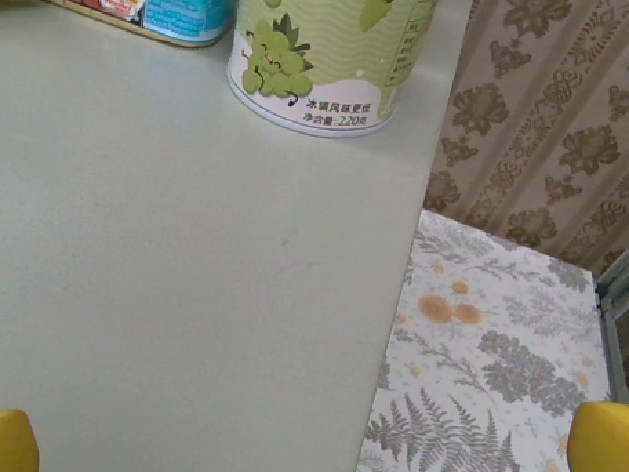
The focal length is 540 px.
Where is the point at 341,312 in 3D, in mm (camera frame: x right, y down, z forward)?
(7, 21, 151)

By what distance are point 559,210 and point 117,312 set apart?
0.705 metres

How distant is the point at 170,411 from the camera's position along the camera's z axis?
0.390 feet

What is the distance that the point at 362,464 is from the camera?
48.8 centimetres

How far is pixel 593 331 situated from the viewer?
67.8 cm

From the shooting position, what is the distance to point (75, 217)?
150 millimetres

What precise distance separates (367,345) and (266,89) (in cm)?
10.6

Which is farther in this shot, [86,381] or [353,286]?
[353,286]

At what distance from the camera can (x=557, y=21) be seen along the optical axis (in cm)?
57.6

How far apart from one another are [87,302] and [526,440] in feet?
1.739

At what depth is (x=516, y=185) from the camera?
72.0cm

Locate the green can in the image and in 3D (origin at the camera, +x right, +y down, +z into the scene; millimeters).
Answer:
(334, 21), at (7, -71, 176)

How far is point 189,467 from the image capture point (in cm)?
11.2

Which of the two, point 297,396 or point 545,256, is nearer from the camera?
point 297,396

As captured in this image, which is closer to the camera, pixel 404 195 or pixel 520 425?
pixel 404 195

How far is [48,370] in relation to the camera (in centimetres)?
11.8

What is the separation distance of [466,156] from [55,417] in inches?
26.24

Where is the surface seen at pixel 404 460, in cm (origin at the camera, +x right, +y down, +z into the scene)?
(8.3, 20.7, 50.1)
